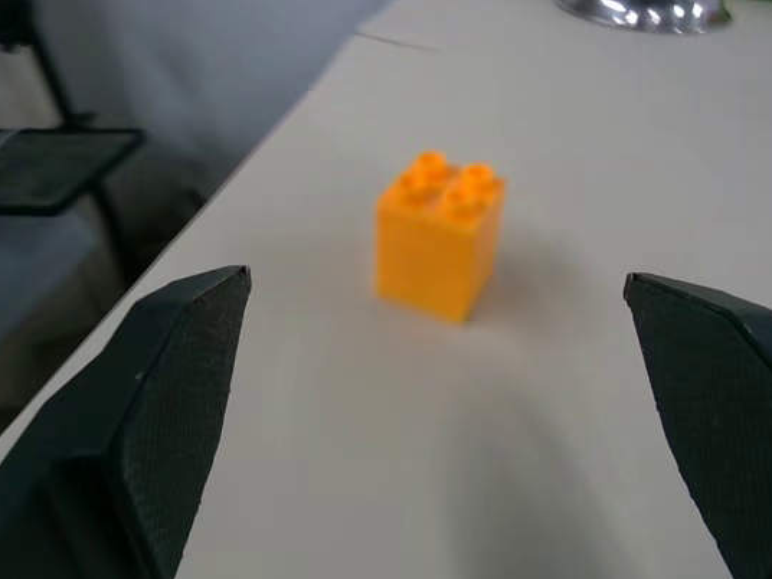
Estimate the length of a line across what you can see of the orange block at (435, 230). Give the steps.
Physical size ≈ 5.3 cm
Opposite edges: (422, 310), (447, 162)
Size in pixels = sqrt((447 - 422)^2 + (310 - 162)^2) = 150 px
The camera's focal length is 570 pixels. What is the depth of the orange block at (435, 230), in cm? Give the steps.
Depth = focal length * physical size / size in pixels = 570 * 5.3 / 150 = 20.1 cm
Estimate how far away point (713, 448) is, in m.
0.08
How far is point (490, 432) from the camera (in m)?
0.16
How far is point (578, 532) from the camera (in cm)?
13.6
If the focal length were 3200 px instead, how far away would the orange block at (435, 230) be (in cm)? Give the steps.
Depth = focal length * physical size / size in pixels = 3200 * 5.3 / 150 = 113.1 cm
